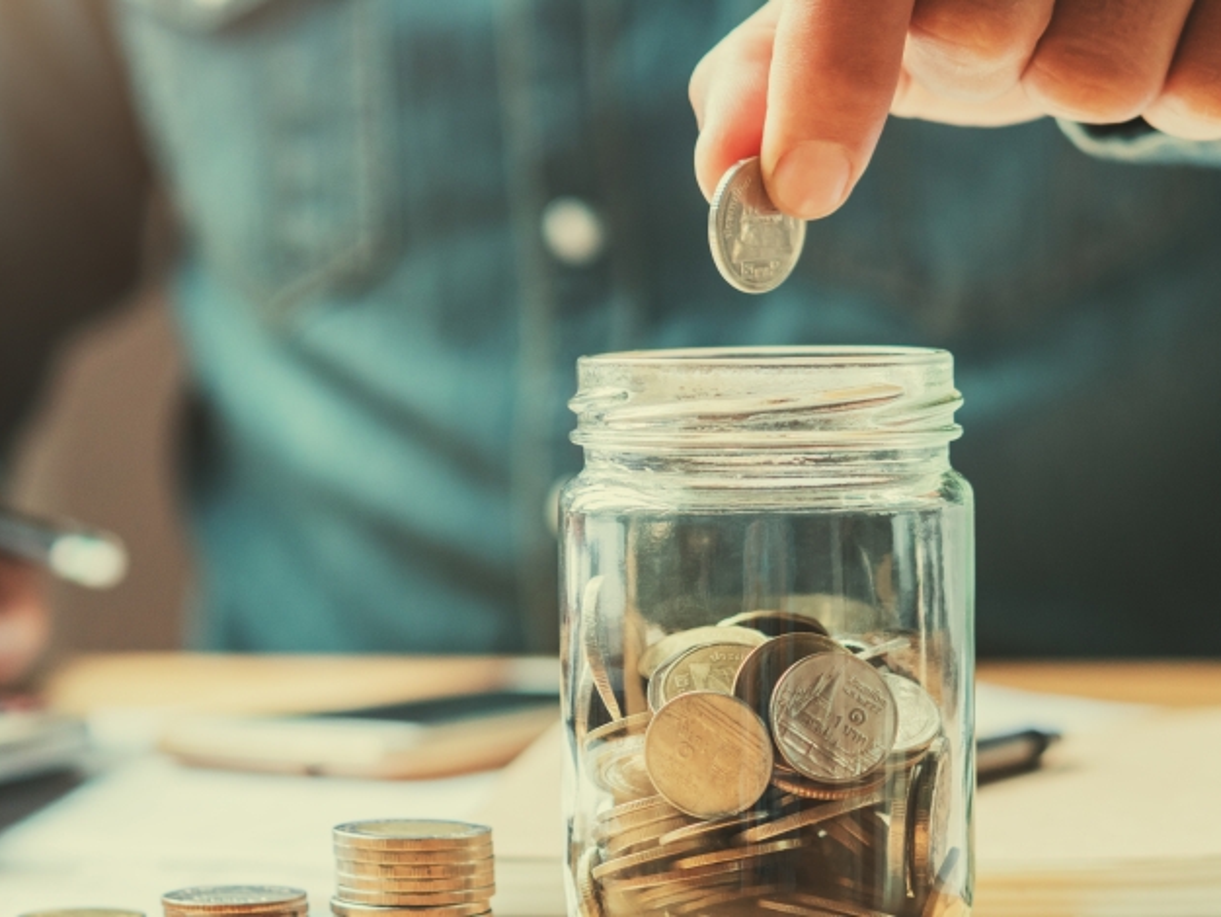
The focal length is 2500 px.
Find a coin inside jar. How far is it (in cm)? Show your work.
Pixel: (708, 754)
Opposite edges: (652, 718), (763, 791)
Size in pixels = sqrt((763 - 652)^2 + (791 - 718)^2) = 133 px
True size: about 2.0 cm
Depth = focal length * true size / size in pixels = 2500 * 2.0 / 133 = 37.6 cm
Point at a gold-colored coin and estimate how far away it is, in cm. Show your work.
Pixel: (410, 836)
Opposite edges: (332, 834), (490, 836)
Size in pixels = sqrt((490 - 332)^2 + (836 - 834)^2) = 158 px
True size: about 2.5 cm
Depth = focal length * true size / size in pixels = 2500 * 2.5 / 158 = 39.6 cm
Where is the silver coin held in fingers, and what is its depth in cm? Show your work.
Pixel: (751, 231)
Opposite edges: (734, 166), (769, 291)
Size in pixels = sqrt((769 - 734)^2 + (291 - 166)^2) = 130 px
True size: about 2.1 cm
Depth = focal length * true size / size in pixels = 2500 * 2.1 / 130 = 40.4 cm
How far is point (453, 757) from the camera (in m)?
0.535
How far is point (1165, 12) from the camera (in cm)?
38.7
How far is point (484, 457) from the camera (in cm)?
79.2
